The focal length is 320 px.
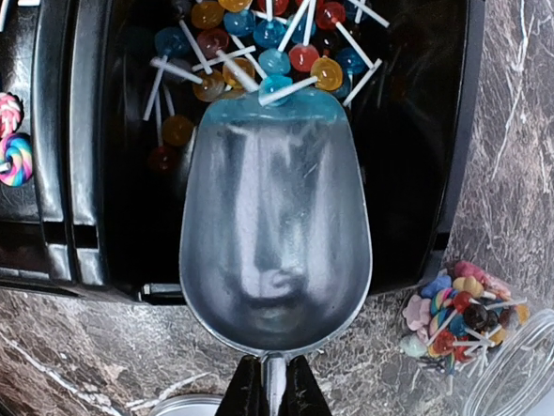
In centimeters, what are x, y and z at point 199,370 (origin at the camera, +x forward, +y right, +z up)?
(18.7, -5.0, -10.6)

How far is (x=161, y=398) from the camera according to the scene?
18.7cm

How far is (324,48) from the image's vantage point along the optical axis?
137mm

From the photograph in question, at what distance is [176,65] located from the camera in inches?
4.95

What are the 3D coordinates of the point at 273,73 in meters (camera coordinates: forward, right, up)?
(0.131, -0.001, 0.058)

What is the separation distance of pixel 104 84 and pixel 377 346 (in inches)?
9.13

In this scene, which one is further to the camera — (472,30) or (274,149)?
(274,149)

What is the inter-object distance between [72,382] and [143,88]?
0.653ft

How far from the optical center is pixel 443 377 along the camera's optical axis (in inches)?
6.64

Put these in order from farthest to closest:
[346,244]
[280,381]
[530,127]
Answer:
[530,127], [346,244], [280,381]

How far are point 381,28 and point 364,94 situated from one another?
32mm

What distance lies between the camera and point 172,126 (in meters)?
0.133

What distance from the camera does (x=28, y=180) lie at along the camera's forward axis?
0.132m

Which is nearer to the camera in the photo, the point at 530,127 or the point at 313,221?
the point at 313,221

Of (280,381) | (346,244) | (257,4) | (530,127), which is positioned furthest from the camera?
(530,127)

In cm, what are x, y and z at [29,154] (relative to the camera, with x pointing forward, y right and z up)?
(12.3, -12.0, 2.6)

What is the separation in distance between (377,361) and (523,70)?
258 mm

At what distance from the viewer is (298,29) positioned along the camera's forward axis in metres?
0.128

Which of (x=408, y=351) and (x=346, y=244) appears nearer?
(x=346, y=244)

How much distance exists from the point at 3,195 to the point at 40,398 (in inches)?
6.17

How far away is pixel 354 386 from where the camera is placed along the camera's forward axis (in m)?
0.223

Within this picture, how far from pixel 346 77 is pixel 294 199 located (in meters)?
0.071

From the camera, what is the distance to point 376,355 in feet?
0.717
